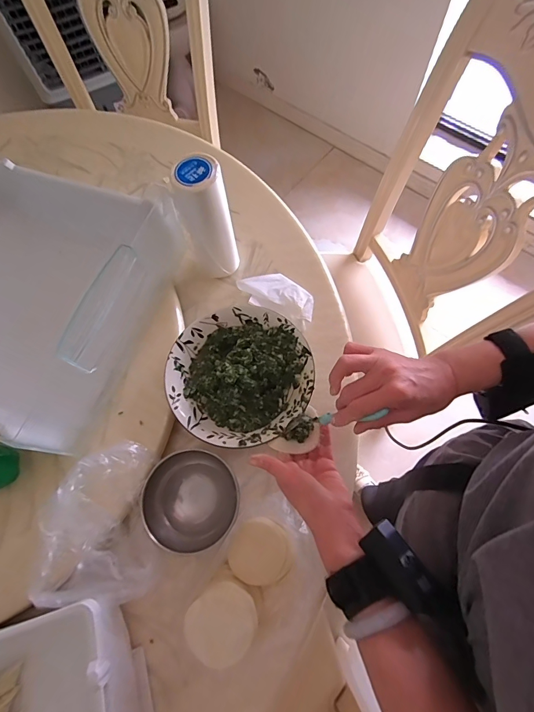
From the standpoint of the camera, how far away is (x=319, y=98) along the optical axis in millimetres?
1408

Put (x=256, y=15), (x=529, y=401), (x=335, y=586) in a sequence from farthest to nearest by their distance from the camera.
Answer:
1. (x=256, y=15)
2. (x=529, y=401)
3. (x=335, y=586)

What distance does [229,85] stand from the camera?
1.594 metres

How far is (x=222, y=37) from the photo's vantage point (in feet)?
4.721

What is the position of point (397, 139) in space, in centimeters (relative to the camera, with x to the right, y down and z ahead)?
(48.7, -80.9, 135.1)

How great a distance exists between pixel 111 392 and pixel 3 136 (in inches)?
25.47

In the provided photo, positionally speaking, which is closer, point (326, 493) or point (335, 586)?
point (335, 586)

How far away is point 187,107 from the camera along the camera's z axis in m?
1.517

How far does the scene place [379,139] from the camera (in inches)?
54.88

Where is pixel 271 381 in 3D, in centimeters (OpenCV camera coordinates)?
(0.6, 3.6, 52.2)

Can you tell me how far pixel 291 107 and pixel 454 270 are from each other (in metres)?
1.214

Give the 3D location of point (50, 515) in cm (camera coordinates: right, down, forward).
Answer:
(-25.2, 18.6, 42.1)

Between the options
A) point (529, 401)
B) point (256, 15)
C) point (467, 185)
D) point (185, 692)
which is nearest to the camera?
point (529, 401)

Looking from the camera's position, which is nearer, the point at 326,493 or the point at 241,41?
the point at 326,493

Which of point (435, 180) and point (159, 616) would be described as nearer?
point (159, 616)

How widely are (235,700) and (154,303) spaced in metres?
0.540

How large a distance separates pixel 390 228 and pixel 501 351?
3.775 feet

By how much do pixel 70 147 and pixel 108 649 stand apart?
0.854 meters

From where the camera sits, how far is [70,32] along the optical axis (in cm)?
120.0

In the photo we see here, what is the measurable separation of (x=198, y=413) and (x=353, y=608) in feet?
0.992

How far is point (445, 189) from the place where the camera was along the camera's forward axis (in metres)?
0.684

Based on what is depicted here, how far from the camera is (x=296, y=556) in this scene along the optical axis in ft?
1.525

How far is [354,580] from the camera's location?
1.081ft
